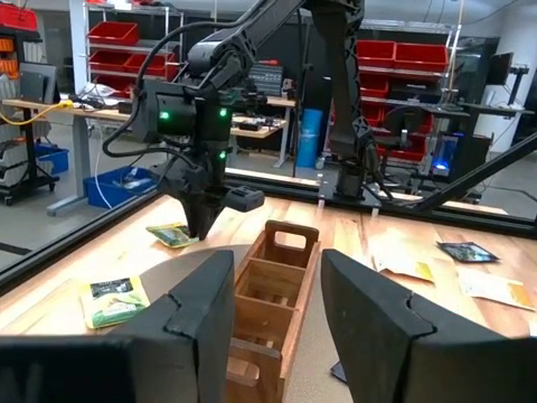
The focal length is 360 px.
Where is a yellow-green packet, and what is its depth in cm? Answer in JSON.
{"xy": [113, 298], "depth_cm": 38.8}
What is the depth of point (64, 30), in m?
4.716
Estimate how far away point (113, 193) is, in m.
2.735
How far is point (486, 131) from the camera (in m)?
3.884
